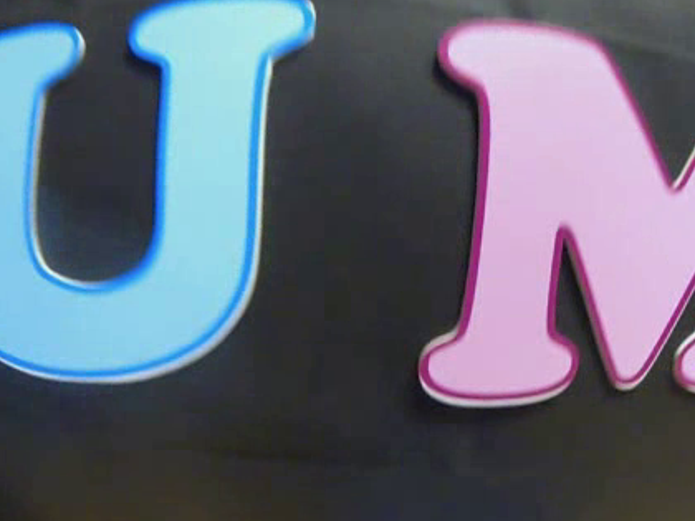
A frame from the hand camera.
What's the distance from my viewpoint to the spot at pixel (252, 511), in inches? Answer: About 15.2 inches.
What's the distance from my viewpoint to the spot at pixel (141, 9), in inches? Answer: About 13.8 inches.
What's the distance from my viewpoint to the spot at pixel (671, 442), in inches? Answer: About 13.6 inches.
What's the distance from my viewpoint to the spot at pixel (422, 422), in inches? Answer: About 14.0 inches.
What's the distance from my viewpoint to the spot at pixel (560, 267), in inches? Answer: About 13.4 inches.
